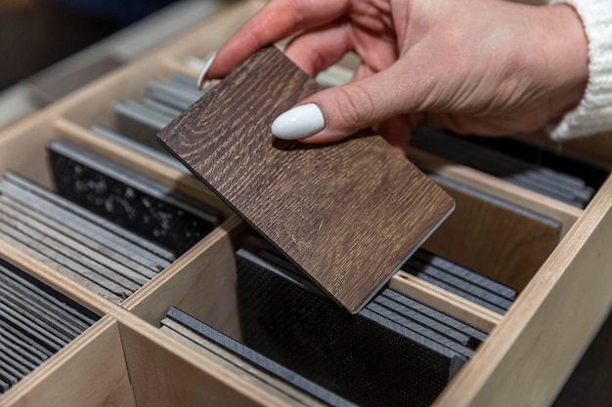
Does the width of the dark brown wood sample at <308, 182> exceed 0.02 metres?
yes
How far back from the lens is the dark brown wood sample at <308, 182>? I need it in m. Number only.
0.401
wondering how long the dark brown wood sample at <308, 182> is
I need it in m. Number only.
0.100
